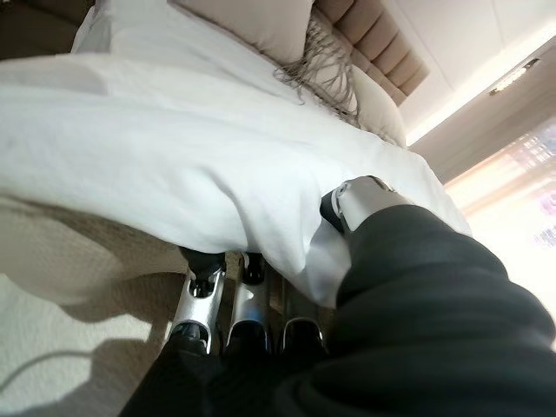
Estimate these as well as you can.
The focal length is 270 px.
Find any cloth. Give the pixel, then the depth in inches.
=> (157,166), 3.4 inches
